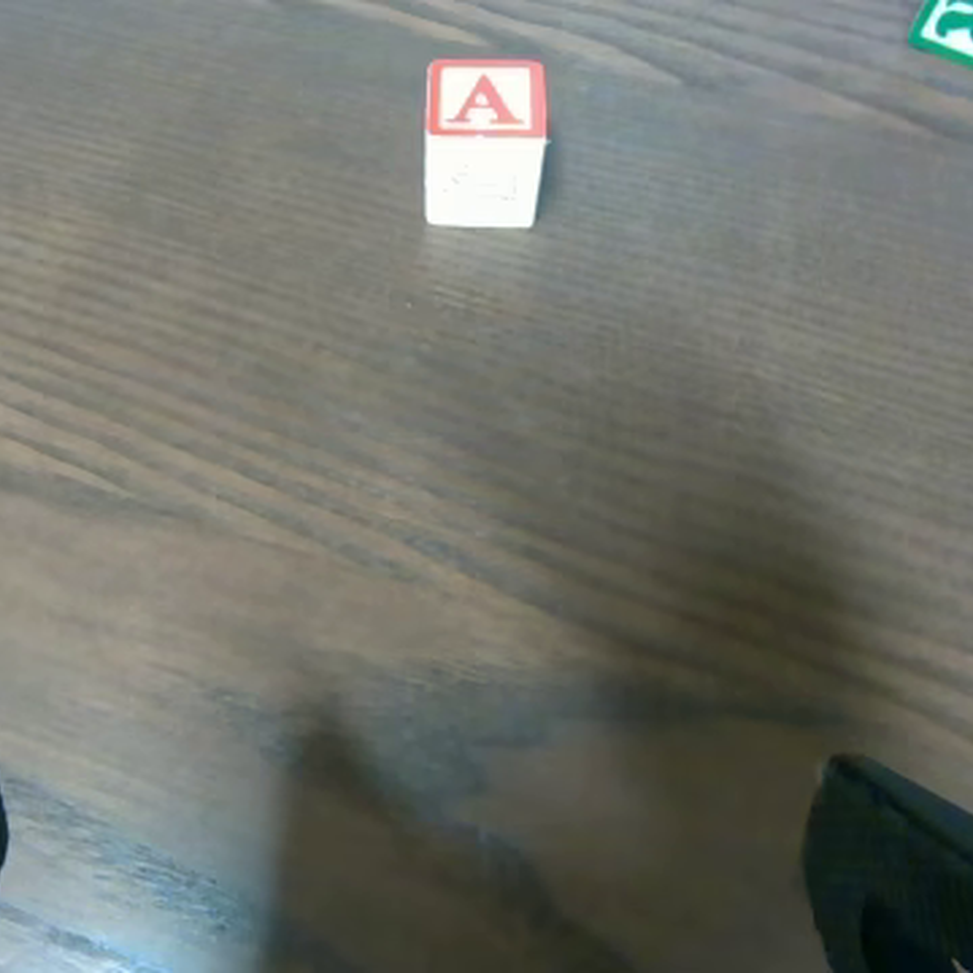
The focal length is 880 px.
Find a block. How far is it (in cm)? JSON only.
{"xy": [482, 93], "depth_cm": 22.2}
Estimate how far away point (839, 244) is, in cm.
23.6
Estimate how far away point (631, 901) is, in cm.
16.4
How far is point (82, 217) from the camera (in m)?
0.247
